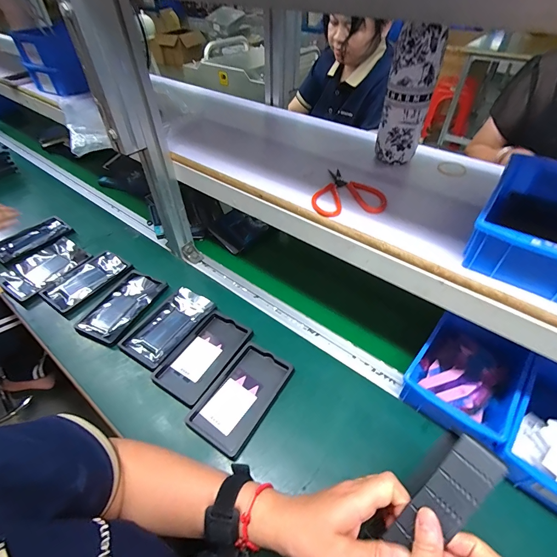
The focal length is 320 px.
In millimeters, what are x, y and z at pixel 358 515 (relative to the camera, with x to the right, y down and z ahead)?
(70, 205, 280)

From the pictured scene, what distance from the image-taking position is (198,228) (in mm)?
747

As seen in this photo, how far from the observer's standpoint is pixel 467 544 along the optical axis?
10.18 inches

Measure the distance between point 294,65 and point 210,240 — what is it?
428mm

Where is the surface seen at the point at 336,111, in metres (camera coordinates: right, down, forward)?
(0.185, -0.536, 1.034)

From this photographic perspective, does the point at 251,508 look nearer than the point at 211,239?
Yes

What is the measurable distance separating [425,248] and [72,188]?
975mm

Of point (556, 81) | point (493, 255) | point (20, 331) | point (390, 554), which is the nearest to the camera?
point (390, 554)

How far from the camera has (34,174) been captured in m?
0.962

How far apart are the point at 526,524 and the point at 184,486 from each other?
402 millimetres

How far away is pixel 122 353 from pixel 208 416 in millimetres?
197

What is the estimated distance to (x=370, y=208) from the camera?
17.48 inches

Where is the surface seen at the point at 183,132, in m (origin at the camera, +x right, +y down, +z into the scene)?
(-0.187, -0.289, 0.639)

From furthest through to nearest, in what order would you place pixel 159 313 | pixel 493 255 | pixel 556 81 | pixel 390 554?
pixel 556 81
pixel 159 313
pixel 493 255
pixel 390 554

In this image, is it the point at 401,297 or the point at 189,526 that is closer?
the point at 189,526

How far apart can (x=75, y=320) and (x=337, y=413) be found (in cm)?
49.6

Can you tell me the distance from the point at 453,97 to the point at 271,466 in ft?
9.168

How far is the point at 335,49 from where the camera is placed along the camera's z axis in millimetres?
896

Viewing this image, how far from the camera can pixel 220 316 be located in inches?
23.45

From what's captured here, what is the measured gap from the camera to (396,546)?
26.9 centimetres

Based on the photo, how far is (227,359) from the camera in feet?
1.739

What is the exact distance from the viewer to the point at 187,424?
1.514 feet

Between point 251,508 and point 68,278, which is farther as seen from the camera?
point 68,278
